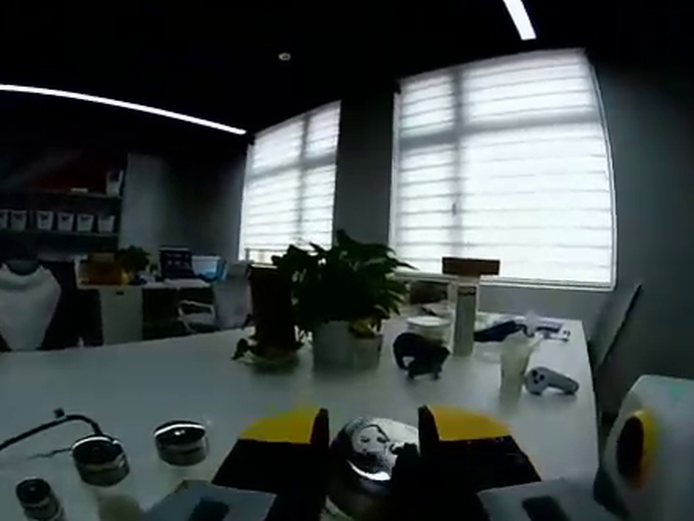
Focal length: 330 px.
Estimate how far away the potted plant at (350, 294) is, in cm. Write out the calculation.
Physical size ≈ 33.4 cm
Endpoints: (333, 245), (375, 362)
Size in the image = √((375 − 333)² + (362 − 245)²) = 124 px
Depth = focal length × physical size / size in the image = 330 × 33.4 / 124 = 88.9 cm
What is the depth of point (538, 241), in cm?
201.9
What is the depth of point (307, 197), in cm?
333.7
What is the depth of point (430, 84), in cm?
249.3
